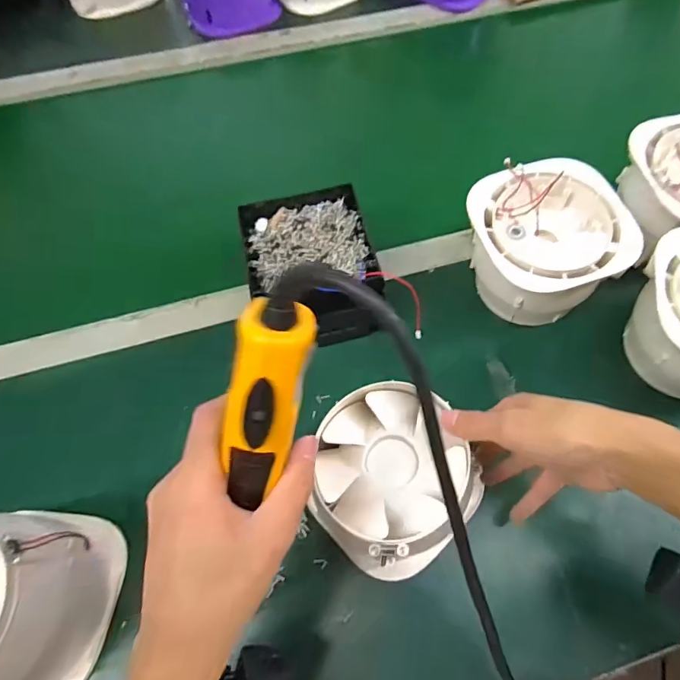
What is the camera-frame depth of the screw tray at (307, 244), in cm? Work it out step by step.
Edges: (297, 194), (329, 345)
True span across the line of sight ~ 15.5 cm
Span in pixels = sqrt((329 - 297)**2 + (345 - 194)**2) = 154 px
Focal length ~ 460 px
Distance = focal length * true span / span in pixels = 460 * 15.5 / 154 = 46.3 cm
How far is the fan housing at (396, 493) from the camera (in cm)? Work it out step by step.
Edges: (327, 413), (447, 545)
True span across the line of sight ~ 14.0 cm
Span in pixels = sqrt((447 - 327)**2 + (545 - 413)**2) = 178 px
Distance = focal length * true span / span in pixels = 460 * 14.0 / 178 = 36.2 cm
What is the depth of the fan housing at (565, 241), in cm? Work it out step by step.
Edges: (472, 241), (643, 241)
True span across the line of sight ~ 16.9 cm
Span in pixels = 643 - 472 = 171 px
Distance = focal length * true span / span in pixels = 460 * 16.9 / 171 = 45.5 cm
